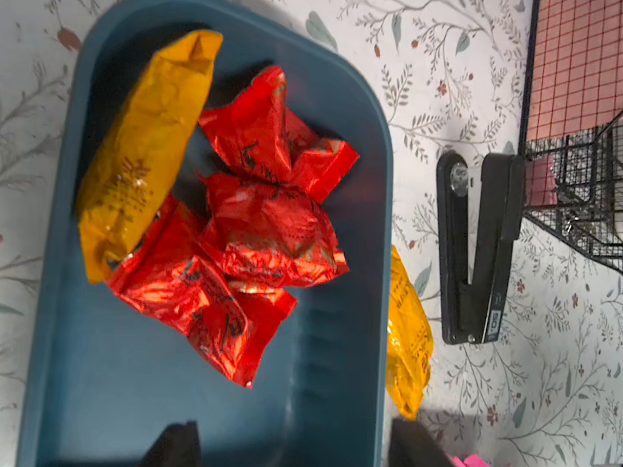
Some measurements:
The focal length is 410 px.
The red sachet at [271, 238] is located 5 in from the end effector's fingertips.
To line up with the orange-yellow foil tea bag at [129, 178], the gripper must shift left.
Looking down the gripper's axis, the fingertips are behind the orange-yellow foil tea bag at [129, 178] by 3 in.
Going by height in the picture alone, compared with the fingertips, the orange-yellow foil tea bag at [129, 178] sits higher.
